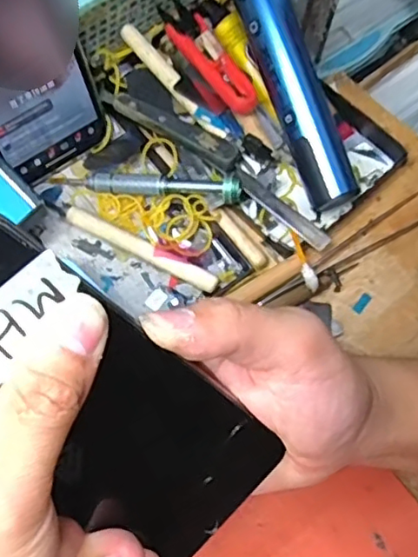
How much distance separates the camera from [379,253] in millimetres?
374

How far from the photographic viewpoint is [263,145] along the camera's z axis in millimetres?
378

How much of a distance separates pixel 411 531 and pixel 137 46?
33.2 centimetres

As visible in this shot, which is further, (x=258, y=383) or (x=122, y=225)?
(x=122, y=225)

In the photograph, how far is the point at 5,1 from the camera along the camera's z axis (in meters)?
0.31

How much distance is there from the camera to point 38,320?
0.569 ft

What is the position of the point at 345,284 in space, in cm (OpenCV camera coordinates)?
(8.2, 0.5, 36.4)

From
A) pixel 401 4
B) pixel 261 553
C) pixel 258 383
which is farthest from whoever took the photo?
pixel 401 4

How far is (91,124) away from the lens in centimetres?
37.9

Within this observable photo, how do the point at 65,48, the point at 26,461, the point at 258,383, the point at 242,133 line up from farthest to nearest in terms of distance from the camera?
the point at 242,133, the point at 65,48, the point at 258,383, the point at 26,461

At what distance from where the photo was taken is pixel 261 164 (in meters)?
0.38

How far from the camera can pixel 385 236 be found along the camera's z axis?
379mm

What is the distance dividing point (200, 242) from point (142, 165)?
65 mm

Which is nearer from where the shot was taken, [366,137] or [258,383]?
[258,383]

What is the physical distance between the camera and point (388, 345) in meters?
0.35

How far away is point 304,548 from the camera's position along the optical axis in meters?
0.30

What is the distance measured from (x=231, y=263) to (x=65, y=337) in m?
0.20

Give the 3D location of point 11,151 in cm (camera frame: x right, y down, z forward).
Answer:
(-11.9, -7.6, 35.3)

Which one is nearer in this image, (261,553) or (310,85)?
(261,553)

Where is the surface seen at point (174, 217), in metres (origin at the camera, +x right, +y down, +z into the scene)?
(-0.023, -0.037, 0.370)

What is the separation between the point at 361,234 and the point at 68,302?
0.25 m

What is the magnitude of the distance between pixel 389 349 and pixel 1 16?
28.2cm

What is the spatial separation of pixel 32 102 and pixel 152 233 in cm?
10.3
